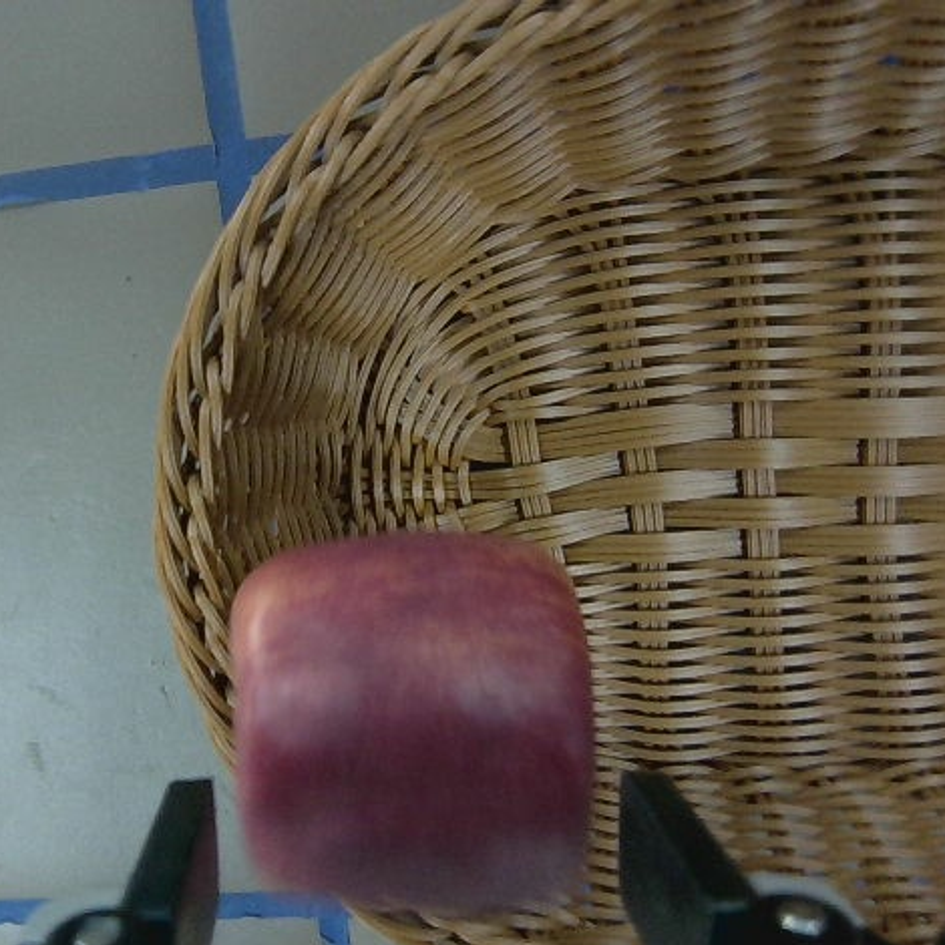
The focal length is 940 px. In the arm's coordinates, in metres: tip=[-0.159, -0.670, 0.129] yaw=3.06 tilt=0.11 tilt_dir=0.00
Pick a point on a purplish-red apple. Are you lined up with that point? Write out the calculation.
Purplish-red apple: pixel (413, 716)
Spot straight below the gripper: (418, 779)
Gap right in the image: about -0.001 m
Gap up in the image: about 0.012 m
Image right, in the arm's axes = (cos(yaw), sin(yaw)) = (cos(3.06), sin(3.06)) = (-0.997, 0.082)
Image up, in the arm's axes = (-sin(yaw), cos(yaw)) = (-0.082, -0.997)
Move = gap right * image right + gap up * image up = -0.001 * (-0.997, 0.082) + 0.012 * (-0.082, -0.997) = (0.000, -0.012) m
Goal = tip + move = (-0.159, -0.670) + (0.000, -0.012) = (-0.159, -0.682) m
Length of the move = sqrt(0.000^2 + (-0.012)^2) = 0.012 m
Lined up (within 0.02 m)? 0.012 < 0.02, so yes
